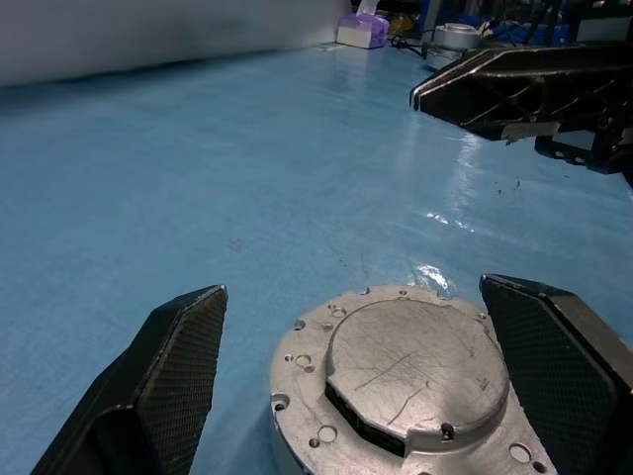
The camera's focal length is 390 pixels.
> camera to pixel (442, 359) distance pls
It's roughly 12.6 cm from the lens.
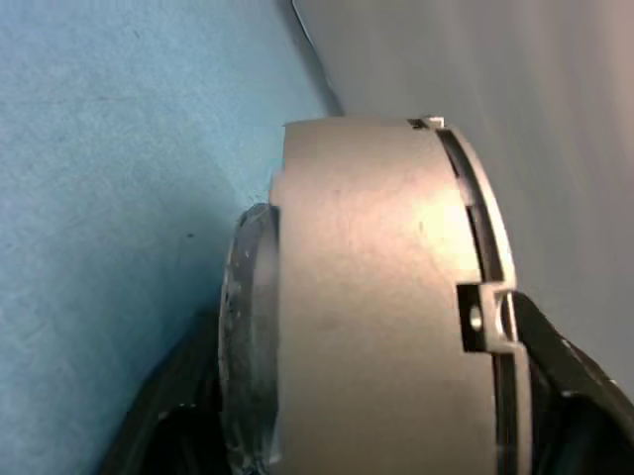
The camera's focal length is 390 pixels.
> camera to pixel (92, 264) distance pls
It's roughly 8.1 cm from the lens.
